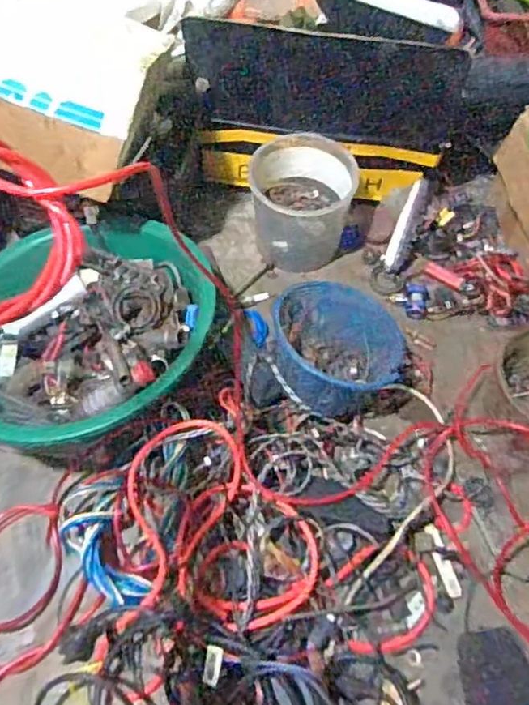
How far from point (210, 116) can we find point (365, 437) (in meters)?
0.532

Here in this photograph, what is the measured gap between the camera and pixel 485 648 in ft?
2.555

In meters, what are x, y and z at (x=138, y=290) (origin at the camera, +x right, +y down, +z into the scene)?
(-0.169, -0.087, 0.819)

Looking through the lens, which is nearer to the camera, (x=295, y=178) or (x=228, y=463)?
(x=228, y=463)

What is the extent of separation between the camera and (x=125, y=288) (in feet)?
2.686

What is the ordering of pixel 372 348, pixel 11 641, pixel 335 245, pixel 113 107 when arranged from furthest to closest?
pixel 335 245 → pixel 372 348 → pixel 11 641 → pixel 113 107

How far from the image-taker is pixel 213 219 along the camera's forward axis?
3.324 feet

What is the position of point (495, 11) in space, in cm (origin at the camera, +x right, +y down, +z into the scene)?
(35.9, -52.6, 87.7)

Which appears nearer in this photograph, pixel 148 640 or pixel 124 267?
pixel 148 640

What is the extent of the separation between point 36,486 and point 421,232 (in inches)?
26.93

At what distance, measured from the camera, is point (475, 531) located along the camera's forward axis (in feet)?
2.719

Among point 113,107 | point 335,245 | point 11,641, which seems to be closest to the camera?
point 113,107

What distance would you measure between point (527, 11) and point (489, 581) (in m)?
0.794

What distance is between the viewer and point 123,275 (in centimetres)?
83.5

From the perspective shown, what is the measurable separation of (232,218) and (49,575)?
573mm

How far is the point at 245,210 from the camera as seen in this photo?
101.5 cm

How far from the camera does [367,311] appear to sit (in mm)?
900

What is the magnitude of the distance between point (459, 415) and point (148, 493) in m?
0.429

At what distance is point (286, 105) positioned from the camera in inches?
35.29

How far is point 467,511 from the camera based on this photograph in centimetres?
83.7

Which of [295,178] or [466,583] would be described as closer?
[466,583]

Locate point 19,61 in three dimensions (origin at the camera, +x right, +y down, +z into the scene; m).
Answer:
(-0.300, -0.353, 0.689)

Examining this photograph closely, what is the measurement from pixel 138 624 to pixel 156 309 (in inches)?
14.03
